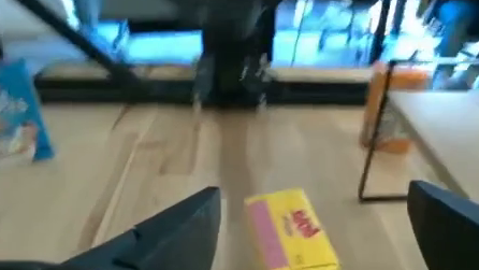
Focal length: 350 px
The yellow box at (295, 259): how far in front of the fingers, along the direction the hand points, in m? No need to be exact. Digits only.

0.07

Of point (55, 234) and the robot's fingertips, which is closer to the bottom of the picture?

Point (55, 234)

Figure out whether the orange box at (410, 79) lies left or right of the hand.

right

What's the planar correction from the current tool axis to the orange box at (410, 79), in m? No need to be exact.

right 0.15, down 0.04

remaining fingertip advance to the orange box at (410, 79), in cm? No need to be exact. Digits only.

36

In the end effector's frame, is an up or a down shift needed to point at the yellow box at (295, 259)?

down

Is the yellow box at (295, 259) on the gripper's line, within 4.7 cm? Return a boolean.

False

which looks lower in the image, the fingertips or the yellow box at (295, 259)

The yellow box at (295, 259)

